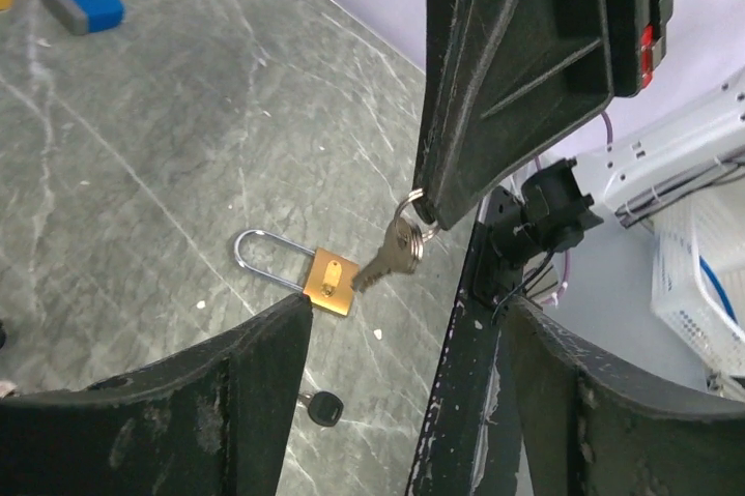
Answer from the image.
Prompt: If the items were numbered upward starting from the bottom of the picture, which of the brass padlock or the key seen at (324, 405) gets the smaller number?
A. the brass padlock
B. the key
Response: B. the key

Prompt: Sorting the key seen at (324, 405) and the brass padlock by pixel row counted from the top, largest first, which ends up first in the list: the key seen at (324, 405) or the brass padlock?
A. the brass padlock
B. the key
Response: B. the key

